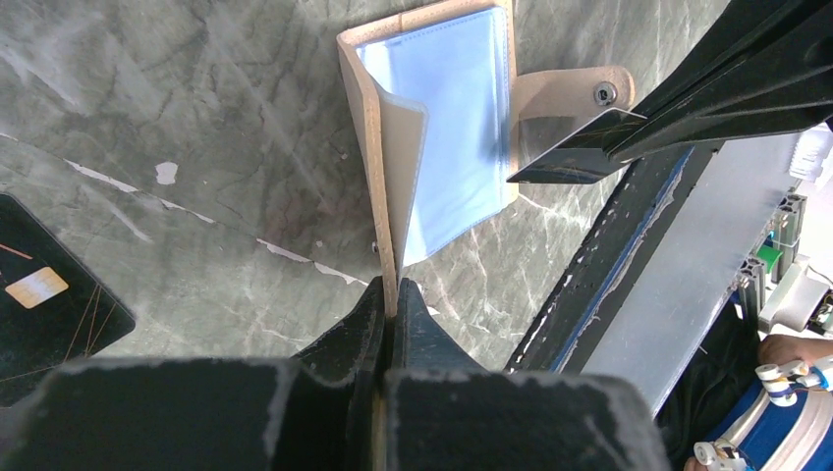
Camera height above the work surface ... 14 cm
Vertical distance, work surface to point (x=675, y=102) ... 7 cm
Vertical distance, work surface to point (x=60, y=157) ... 0 cm
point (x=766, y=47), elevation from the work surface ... 9 cm
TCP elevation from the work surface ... 4 cm
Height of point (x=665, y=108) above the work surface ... 7 cm
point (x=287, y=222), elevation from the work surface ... 0 cm
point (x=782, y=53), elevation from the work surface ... 10 cm
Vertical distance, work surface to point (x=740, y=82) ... 9 cm
